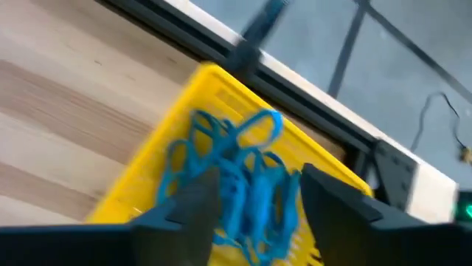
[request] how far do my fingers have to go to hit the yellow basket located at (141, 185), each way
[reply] 0.081m left / 0.038m down / 0.049m forward
